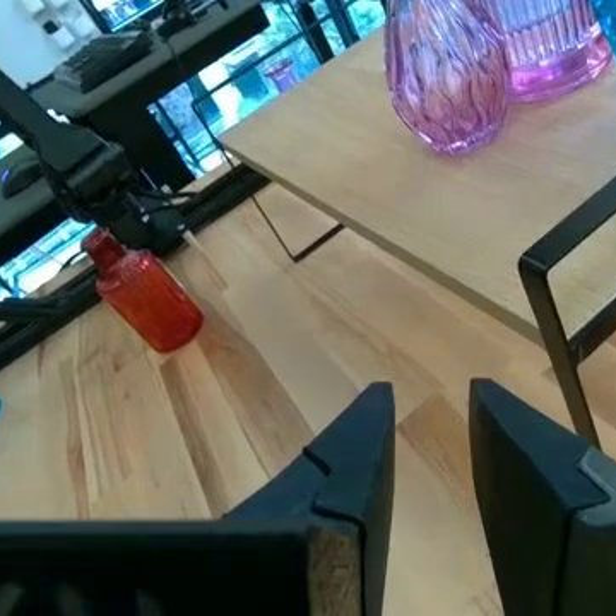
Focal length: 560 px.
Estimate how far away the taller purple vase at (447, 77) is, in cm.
26.6
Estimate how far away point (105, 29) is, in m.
2.792
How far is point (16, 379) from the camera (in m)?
0.646
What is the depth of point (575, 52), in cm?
27.3
